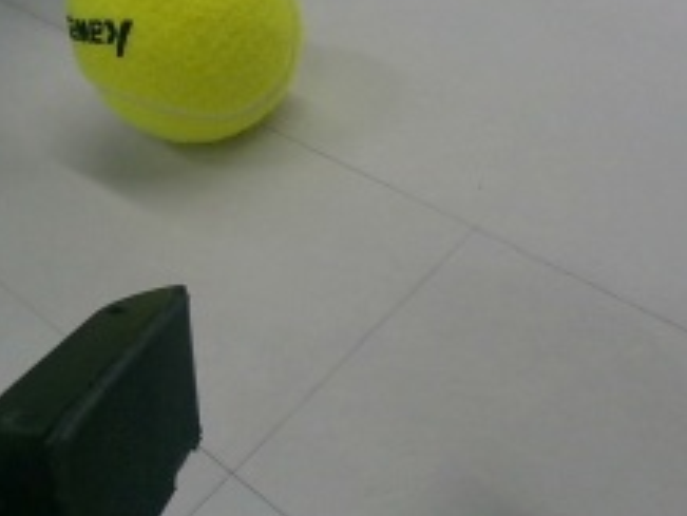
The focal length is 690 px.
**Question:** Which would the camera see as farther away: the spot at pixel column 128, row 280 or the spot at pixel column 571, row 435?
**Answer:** spot at pixel column 128, row 280

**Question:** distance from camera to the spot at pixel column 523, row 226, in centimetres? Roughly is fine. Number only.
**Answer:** 19

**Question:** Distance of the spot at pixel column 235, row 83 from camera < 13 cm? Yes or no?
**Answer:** no

